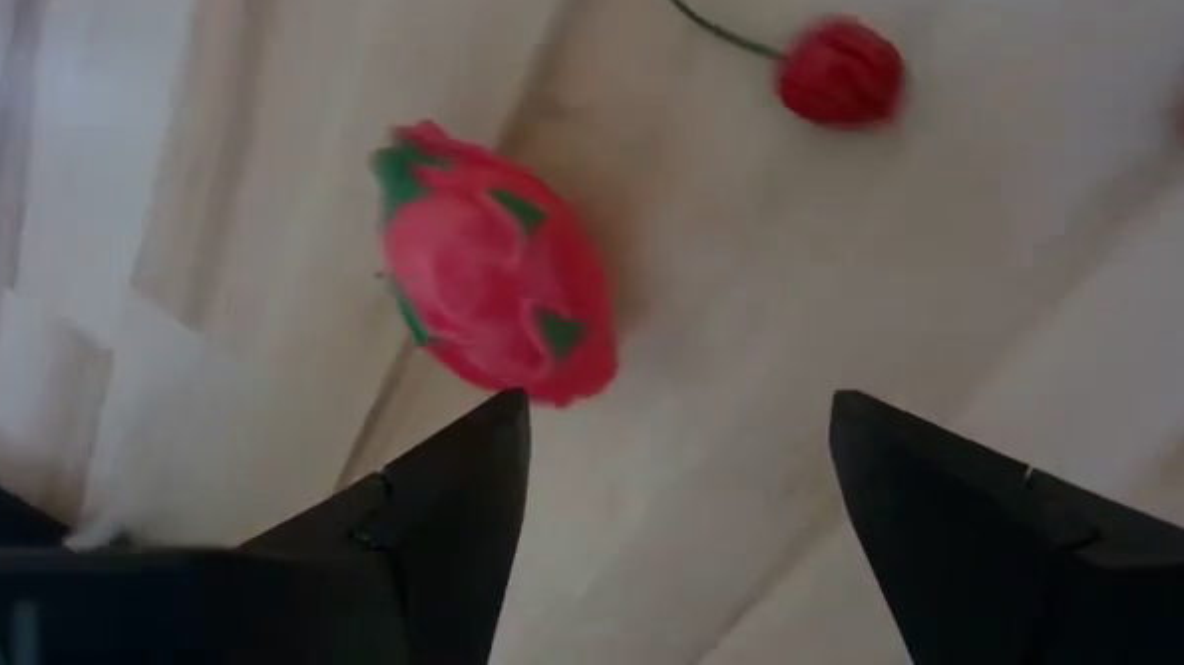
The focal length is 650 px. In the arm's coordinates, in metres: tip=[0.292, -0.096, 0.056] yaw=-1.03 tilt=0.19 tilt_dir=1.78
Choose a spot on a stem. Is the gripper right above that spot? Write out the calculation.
Stem: pixel (731, 36)
Where the gripper would land: (705, 316)
Error right in the picture ~ 0.003 m
Error up in the picture ~ 0.068 m
Picture right, in the arm's axes = (cos(yaw), sin(yaw)) = (cos(-1.03), sin(-1.03)) = (0.515, -0.857)
Picture up, in the arm's axes = (-sin(yaw), cos(yaw)) = (0.857, 0.515)
Move = error right * picture right + error up * picture up = 0.003 * (0.515, -0.857) + 0.068 * (0.857, 0.515) = (0.060, 0.032) m
New position = tip + move = (0.292, -0.096) + (0.060, 0.032) = (0.352, -0.064) m
Length of the move = sqrt(0.060**2 + 0.032**2) = 0.068 m
Lined up (within 0.02 m)? 0.068 >= 0.02, so no
